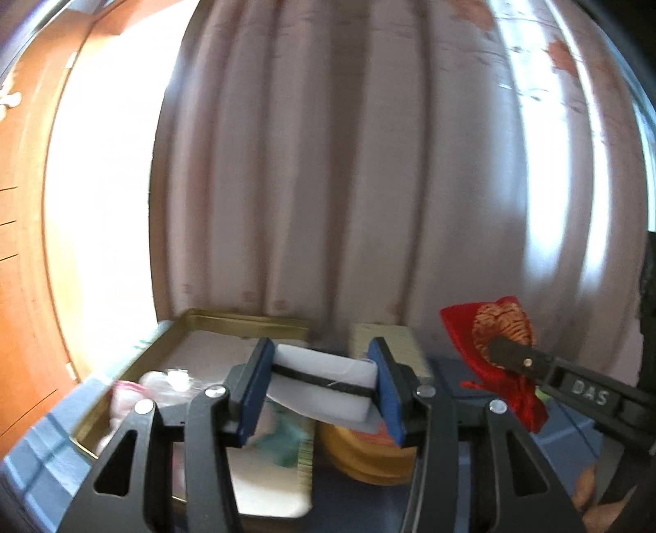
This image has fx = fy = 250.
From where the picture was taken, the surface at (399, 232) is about 0.32 m away.
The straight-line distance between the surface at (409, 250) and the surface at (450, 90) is 0.25 m.
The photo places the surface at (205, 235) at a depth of 0.34 m.
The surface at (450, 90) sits 0.25 m from the camera.
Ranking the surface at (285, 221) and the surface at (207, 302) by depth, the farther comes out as the surface at (207, 302).
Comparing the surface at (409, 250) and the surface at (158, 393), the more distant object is the surface at (409, 250).
